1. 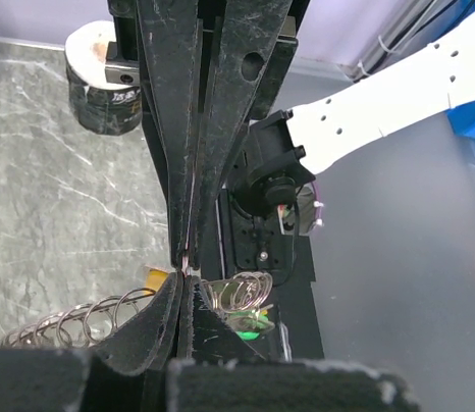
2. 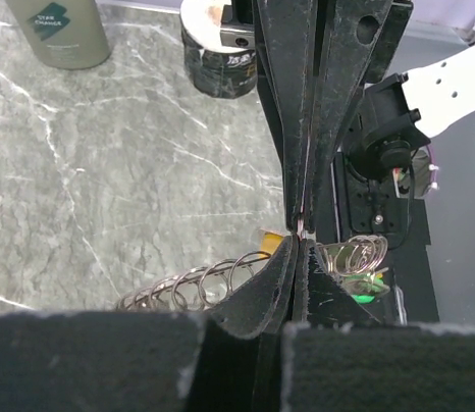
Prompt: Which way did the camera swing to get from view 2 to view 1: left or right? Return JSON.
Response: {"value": "right"}

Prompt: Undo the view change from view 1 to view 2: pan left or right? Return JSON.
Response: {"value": "right"}

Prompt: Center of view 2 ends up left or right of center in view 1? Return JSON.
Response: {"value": "left"}

